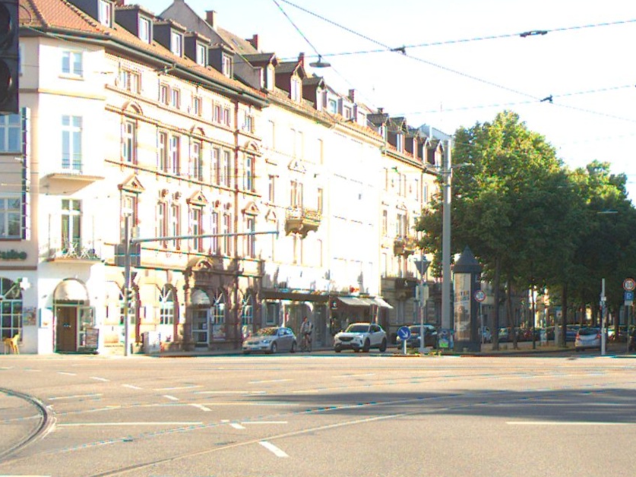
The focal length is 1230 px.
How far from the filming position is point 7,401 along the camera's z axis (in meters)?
20.9

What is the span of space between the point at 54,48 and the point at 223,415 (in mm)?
44993

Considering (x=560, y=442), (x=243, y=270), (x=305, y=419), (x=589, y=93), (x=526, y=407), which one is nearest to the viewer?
(x=560, y=442)

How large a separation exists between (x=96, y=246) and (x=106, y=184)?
3.04 metres

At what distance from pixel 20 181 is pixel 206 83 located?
14691 millimetres

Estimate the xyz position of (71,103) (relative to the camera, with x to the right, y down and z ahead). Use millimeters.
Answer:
(-11505, -6013, 59996)

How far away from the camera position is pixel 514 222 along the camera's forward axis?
70.0 metres

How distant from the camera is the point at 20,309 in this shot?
2444 inches

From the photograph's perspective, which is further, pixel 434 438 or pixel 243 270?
pixel 243 270

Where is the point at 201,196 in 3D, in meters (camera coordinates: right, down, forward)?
(-6.44, -2.21, 70.18)

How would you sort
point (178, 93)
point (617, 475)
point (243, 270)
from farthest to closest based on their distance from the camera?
point (243, 270) > point (178, 93) > point (617, 475)

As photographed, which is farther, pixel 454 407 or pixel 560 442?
pixel 454 407

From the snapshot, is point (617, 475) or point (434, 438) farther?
point (434, 438)

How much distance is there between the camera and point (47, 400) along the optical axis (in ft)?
69.3

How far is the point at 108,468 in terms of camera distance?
11665mm

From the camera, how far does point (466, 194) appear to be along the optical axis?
220 feet

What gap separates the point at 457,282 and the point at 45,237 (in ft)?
68.8

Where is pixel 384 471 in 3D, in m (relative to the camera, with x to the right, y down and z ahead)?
(0.62, 2.05, 11.28)

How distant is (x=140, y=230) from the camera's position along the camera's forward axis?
5952 centimetres

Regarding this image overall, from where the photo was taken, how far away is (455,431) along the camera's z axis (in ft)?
50.2

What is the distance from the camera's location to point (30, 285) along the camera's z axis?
5852 cm

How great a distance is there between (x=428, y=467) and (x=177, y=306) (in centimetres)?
5712

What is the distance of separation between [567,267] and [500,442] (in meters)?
66.0
